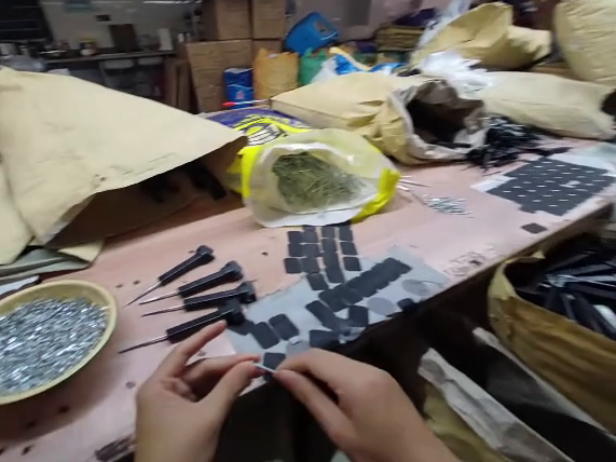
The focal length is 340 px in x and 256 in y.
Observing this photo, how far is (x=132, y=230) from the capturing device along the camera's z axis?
608 millimetres

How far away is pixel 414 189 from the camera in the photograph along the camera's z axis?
0.800 meters

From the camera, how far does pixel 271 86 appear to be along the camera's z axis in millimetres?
2310

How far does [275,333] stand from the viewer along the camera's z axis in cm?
47.5

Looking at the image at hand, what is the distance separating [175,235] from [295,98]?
2.258 ft

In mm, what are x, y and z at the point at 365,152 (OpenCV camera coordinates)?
(120, -216, 709)

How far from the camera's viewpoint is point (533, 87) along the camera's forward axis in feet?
3.783

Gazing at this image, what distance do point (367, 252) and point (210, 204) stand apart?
339mm

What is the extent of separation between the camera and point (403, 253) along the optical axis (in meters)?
0.624

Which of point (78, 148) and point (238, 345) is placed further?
point (78, 148)

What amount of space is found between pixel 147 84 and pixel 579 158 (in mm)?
3923

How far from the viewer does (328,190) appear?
752 mm

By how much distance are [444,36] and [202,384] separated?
171.0 cm

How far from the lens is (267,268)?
0.572 meters

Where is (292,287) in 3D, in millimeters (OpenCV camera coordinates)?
(-28, 104, 539)

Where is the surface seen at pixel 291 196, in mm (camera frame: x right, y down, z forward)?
(-36, -103, 757)

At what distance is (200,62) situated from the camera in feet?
7.411

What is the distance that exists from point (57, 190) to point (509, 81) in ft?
4.612

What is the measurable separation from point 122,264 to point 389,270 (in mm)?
426
